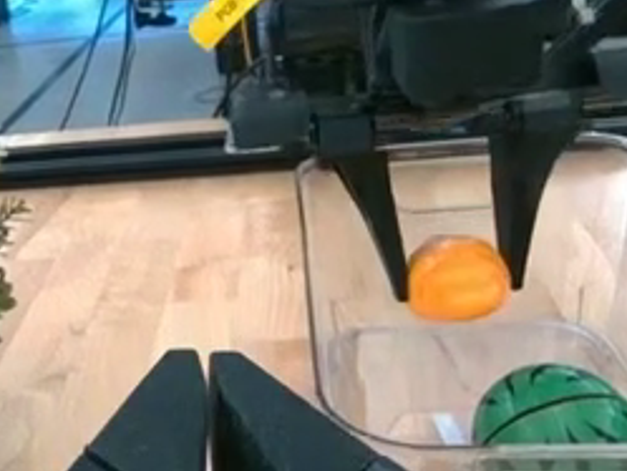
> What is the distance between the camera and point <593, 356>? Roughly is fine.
Its depth is about 18 inches.
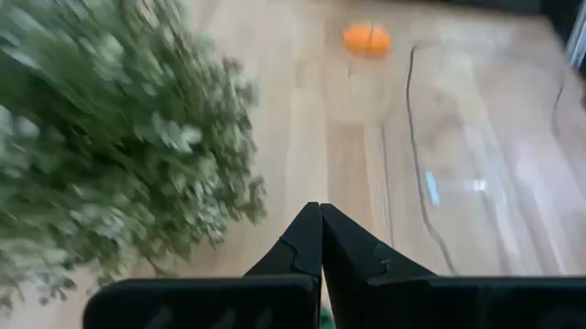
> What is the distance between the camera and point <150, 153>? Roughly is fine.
Its depth is about 5 inches.
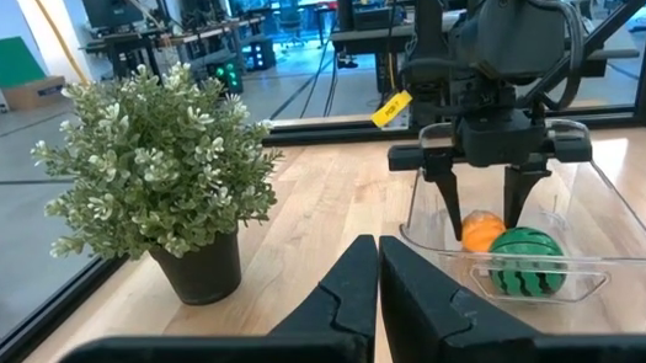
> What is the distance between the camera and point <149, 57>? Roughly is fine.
Its depth is about 158 inches.
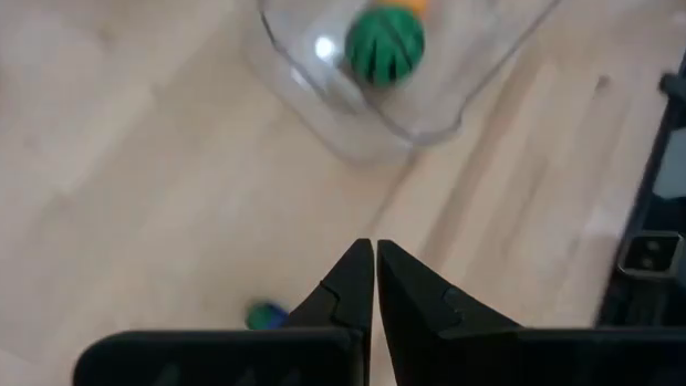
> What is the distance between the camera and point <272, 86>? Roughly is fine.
Its depth is about 11 inches.
